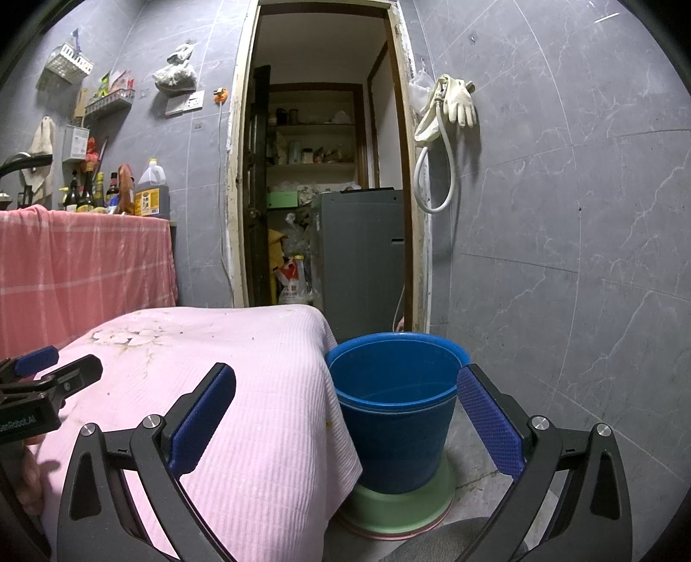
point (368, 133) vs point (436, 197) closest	point (436, 197)
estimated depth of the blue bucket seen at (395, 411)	32.5 centimeters
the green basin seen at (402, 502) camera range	39.0 centimeters
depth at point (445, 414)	36.3 centimeters
